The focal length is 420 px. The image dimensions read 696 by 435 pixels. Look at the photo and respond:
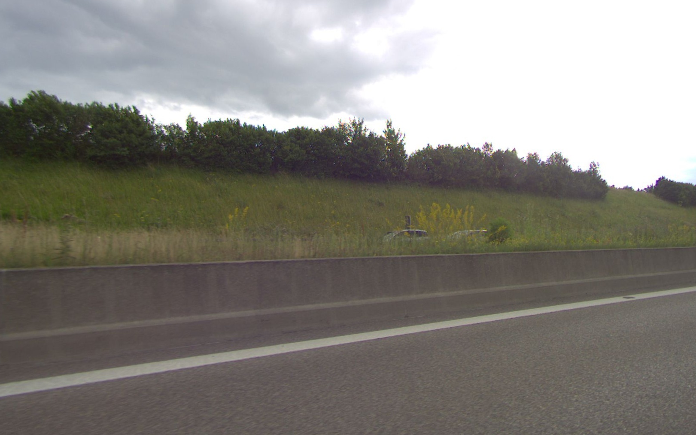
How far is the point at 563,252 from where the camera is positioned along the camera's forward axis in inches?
361

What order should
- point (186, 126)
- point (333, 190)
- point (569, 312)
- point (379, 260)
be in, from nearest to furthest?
point (379, 260)
point (569, 312)
point (186, 126)
point (333, 190)

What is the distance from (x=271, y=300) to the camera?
5.56m

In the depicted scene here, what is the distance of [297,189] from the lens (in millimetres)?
41225

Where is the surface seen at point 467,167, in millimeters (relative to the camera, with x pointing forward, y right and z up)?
(57639, 16164, 6493)

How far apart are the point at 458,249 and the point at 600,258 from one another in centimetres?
438

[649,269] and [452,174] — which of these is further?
[452,174]

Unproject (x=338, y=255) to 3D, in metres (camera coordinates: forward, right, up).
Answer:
(6.24, -0.14, -0.54)

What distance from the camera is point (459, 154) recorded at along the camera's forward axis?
57.7 metres

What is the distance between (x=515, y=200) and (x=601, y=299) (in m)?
53.4

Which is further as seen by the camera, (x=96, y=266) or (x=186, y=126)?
(x=186, y=126)

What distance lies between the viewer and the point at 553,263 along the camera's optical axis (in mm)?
8875

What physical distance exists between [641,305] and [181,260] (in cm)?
806

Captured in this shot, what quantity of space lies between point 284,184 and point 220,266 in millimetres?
36541

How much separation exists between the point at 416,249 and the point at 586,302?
3303 mm

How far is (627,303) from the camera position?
315 inches

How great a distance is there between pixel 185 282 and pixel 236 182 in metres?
35.5

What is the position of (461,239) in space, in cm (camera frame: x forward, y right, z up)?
(944, 252, -47)

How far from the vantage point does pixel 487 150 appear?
6460cm

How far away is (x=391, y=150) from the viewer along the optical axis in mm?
52226

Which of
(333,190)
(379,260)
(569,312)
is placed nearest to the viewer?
(379,260)

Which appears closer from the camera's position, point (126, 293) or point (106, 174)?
point (126, 293)

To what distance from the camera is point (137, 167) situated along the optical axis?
36.4 metres
